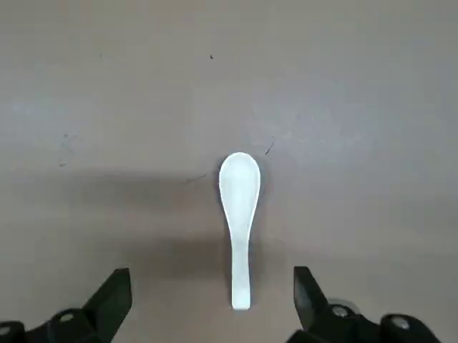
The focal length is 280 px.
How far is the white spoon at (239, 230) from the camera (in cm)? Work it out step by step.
True size ≈ 14.0 cm
Edges: (239, 152), (239, 309)
Apparent size = 309 - 152 = 157 px
Depth = focal length × true size / apparent size = 280 × 14.0 / 157 = 25.0 cm
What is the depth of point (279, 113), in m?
0.250
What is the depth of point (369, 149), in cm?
25.0
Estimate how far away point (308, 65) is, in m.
0.247
